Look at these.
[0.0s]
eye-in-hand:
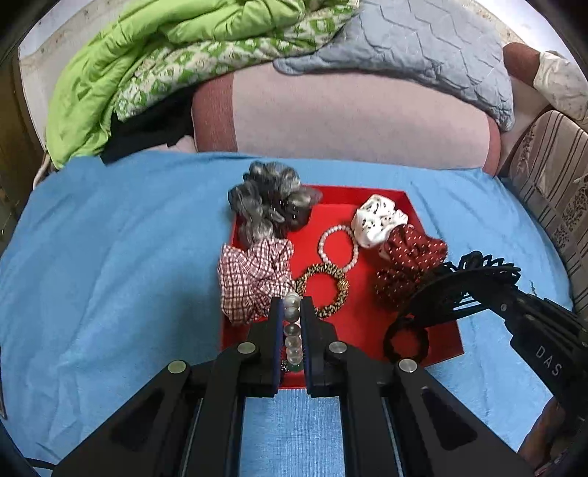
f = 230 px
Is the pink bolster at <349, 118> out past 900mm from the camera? No.
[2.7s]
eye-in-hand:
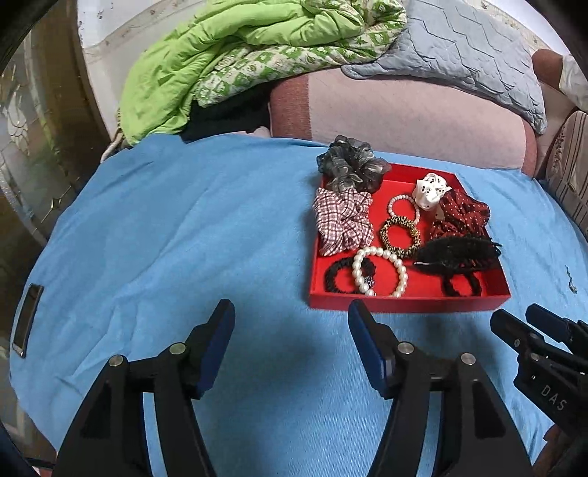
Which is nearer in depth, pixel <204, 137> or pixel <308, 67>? Pixel <308, 67>.
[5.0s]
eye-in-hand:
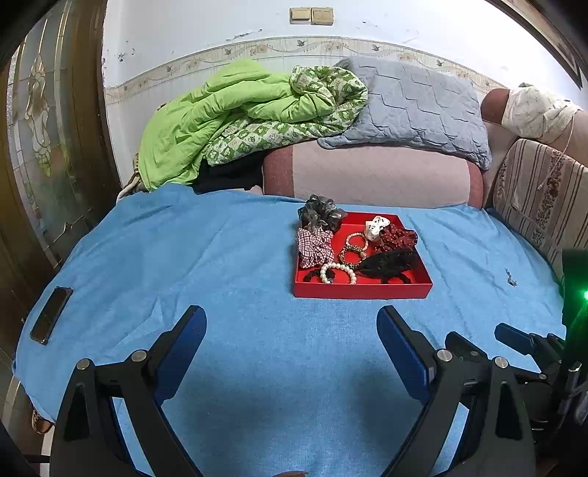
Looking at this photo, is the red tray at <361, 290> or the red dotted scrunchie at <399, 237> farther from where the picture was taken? The red dotted scrunchie.
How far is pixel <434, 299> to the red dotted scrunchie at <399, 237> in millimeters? 141mm.
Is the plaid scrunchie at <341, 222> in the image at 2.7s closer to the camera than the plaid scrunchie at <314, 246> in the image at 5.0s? Yes.
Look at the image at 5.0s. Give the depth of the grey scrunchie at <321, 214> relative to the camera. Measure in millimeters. 474mm.
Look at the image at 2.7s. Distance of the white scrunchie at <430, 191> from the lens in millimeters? 268mm.
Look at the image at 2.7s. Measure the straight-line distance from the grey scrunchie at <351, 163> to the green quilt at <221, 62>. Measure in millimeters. 455mm.
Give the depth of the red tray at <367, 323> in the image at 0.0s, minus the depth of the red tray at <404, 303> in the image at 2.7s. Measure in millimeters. 31mm.
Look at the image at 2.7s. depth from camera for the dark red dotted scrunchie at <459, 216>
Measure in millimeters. 222mm.
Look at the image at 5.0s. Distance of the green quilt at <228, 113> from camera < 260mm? No.
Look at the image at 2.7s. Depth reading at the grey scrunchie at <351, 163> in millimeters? 285mm.
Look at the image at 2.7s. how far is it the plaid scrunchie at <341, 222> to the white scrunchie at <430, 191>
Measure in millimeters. 150mm.
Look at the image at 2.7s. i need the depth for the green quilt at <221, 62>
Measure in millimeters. 412mm.
